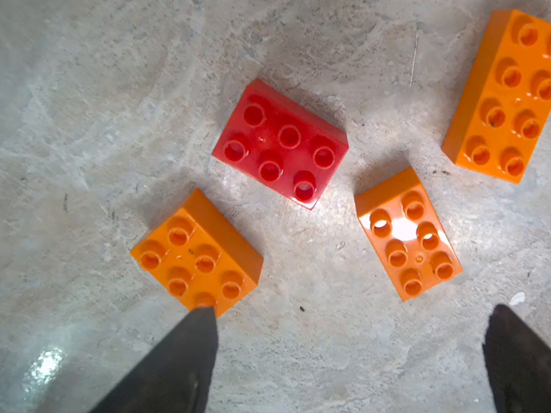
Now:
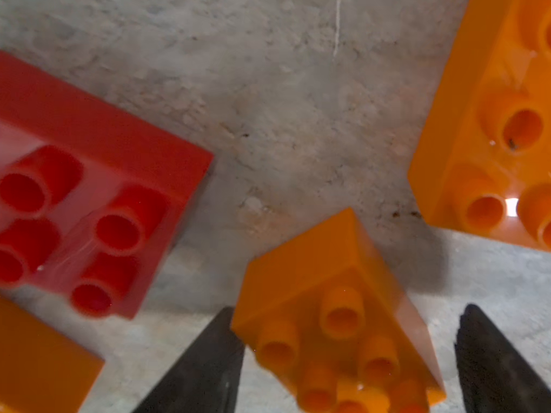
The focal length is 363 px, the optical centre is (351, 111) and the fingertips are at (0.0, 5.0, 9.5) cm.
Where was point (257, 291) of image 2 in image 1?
[367, 203]
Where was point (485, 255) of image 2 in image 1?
[482, 199]
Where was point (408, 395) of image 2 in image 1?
[444, 261]
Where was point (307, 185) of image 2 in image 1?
[390, 153]
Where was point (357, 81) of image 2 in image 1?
[419, 99]
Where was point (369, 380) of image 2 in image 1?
[425, 246]
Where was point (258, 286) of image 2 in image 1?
[366, 202]
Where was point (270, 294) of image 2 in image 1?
[375, 202]
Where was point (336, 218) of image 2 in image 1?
[404, 171]
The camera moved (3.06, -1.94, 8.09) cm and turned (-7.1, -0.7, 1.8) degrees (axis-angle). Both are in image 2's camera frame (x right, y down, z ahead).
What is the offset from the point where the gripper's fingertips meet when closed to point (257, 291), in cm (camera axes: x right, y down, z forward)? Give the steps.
Same point in image 1: (367, 203)
Lens distortion: small
Corrected for the turn = (367, 203) rotated by (7.1, 0.7, -1.8) degrees = (373, 156)
Parallax in y = 156 - 291 = -135 px
Pixels from centre = 156 - 111 = 45 px
Depth = (focal length · move down - pixels from centre · move ahead) / parallax = (363 · (-1.94) - 45 · 8.09) / (-135) = (-704.22 - 364.05) / (-135) = -1068.27 / (-135) = 7.9 cm
Right of the camera ≈ -2.1 cm
Down from the camera ≈ 3.7 cm
Offset = (right, down, depth) - fingertips = (-2.1, 3.7, 7.9) - (0.0, 5.0, 9.5) = (-2.1, -1.3, -1.6) cm
Would the fingertips close on that exact spot? no
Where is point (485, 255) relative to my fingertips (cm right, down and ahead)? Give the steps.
Same point in image 1: (482, 199)
Lens distortion: small
Corrected for the turn = (482, 199) rotated by (7.1, 0.7, -1.8) degrees = (486, 149)
Parallax in y = 149 - 255 = -106 px
Pixels from centre = 149 - 111 = 38 px
Depth = (focal length · move down - pixels from centre · move ahead) / parallax = (363 · (-1.94) - 38 · 8.09) / (-106) = (-704.22 - 307.42) / (-106) = -1011.64 / (-106) = 9.5 cm
Right of the camera ≈ 3.5 cm
Down from the camera ≈ 3.5 cm
Offset = (right, down, depth) - fingertips = (3.5, 3.5, 9.5) - (0.0, 5.0, 9.5) = (3.5, -1.5, 0.0) cm
Would the fingertips close on that exact spot? maybe
